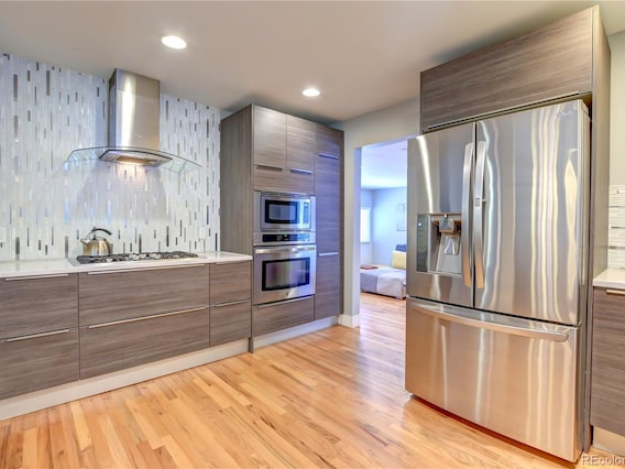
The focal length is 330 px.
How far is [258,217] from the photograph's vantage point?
124 inches

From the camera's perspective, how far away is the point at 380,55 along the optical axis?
7.86 feet

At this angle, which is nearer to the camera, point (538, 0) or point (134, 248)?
point (538, 0)

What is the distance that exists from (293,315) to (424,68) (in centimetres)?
253

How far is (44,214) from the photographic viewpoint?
8.11 feet

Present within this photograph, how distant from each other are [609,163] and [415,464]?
211cm

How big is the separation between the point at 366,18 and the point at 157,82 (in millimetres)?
1824

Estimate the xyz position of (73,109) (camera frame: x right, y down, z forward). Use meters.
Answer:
(-1.92, -1.00, 2.60)

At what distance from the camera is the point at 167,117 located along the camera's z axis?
3137 millimetres

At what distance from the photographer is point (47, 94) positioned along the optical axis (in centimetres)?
248

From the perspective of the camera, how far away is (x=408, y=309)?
2325 millimetres

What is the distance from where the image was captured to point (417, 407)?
2235 millimetres

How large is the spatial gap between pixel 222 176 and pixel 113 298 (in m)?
1.67

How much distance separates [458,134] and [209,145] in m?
2.43

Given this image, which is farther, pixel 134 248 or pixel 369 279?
pixel 369 279

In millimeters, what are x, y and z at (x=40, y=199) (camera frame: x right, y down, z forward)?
(-2078, -265, 2455)

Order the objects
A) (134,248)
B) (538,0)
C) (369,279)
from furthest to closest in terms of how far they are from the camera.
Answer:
(369,279)
(134,248)
(538,0)

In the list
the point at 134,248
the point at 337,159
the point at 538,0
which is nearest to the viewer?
the point at 538,0

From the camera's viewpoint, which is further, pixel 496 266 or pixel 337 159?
pixel 337 159

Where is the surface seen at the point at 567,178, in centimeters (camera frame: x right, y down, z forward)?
(128, -28, 172)

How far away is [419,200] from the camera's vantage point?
2245 mm

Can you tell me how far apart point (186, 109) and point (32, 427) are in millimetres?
2776

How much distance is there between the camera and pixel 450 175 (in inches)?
82.6
